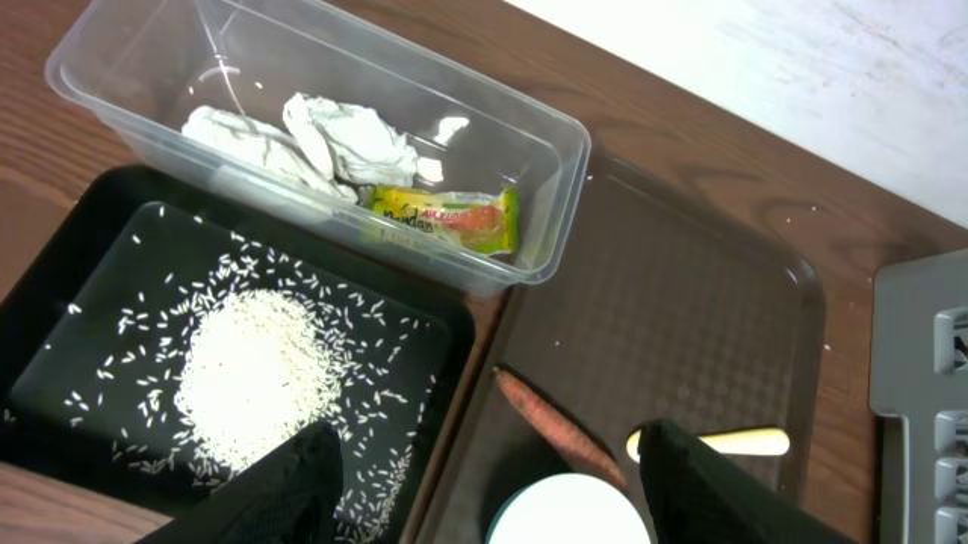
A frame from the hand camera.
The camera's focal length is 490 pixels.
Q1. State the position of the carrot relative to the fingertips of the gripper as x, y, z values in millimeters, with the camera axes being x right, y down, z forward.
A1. 62, 92, 273

